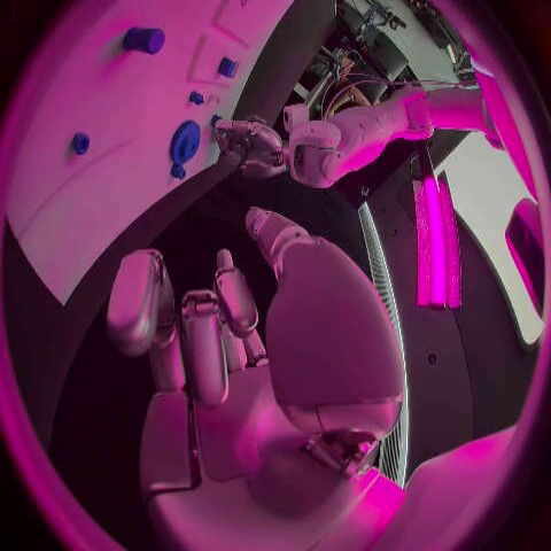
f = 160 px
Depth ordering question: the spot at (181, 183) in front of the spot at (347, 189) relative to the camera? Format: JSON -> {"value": true}
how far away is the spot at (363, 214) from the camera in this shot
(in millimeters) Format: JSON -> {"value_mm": 2341}
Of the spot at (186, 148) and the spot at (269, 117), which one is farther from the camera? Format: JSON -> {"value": "spot at (269, 117)"}
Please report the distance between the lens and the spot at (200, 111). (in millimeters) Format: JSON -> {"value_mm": 179}
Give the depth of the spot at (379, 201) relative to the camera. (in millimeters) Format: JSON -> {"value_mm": 2057}
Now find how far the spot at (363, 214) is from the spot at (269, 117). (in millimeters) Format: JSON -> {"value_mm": 2481}
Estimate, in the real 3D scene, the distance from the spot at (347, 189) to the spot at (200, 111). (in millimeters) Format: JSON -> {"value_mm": 2860}
